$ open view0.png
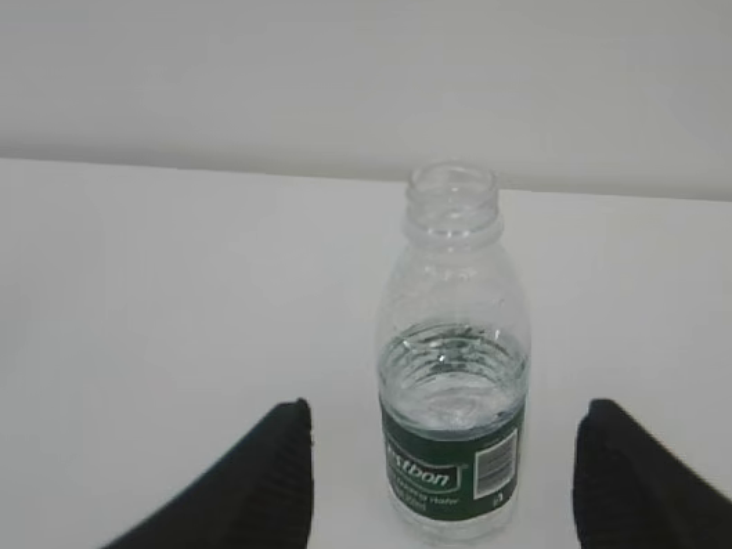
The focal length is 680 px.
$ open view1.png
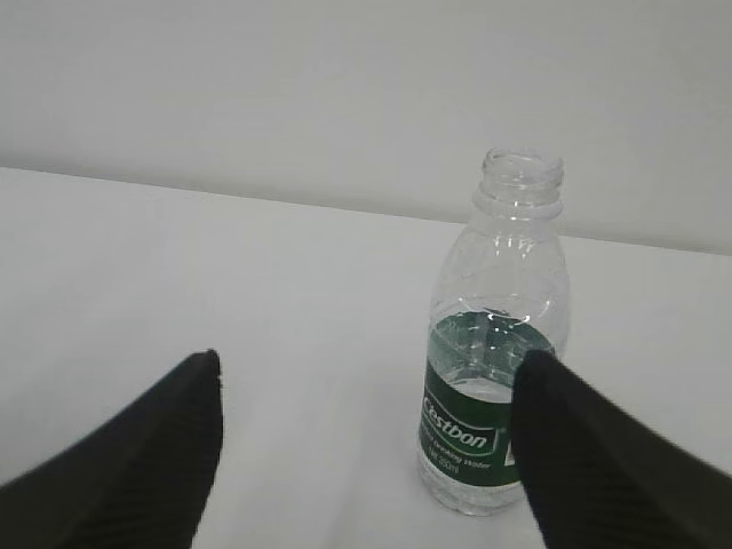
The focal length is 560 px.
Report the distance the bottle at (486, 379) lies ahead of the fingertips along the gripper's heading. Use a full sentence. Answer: Along the tool axis, the bottle at (486, 379) sits beyond the tool tip by 0.081 metres.
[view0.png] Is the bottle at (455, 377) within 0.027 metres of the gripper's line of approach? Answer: no
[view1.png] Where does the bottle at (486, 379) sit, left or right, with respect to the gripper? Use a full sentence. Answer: The lateral correction needed for the bottle at (486, 379) is to the right.
